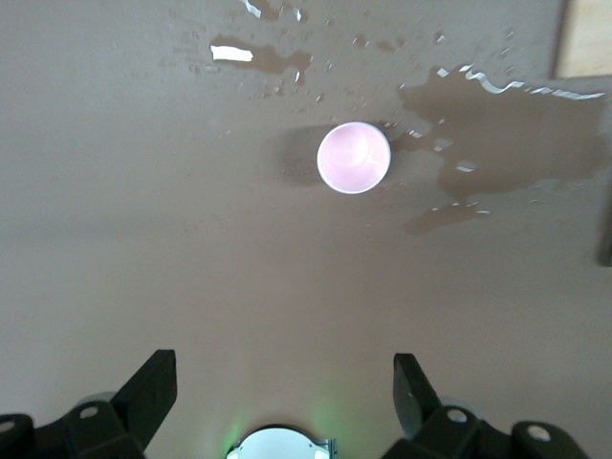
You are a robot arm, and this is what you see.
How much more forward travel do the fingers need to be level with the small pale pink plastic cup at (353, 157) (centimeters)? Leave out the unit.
29.6

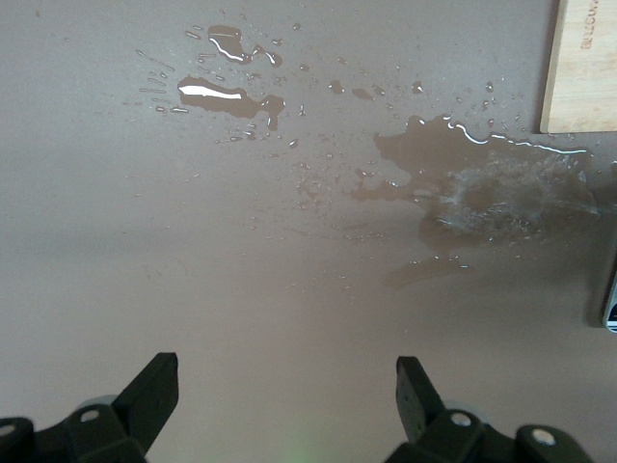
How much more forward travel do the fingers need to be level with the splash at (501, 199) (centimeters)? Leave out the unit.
29.8

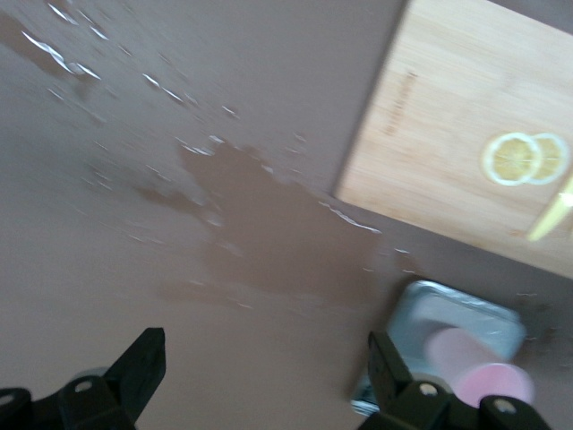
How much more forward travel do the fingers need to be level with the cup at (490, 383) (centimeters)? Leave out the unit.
15.7

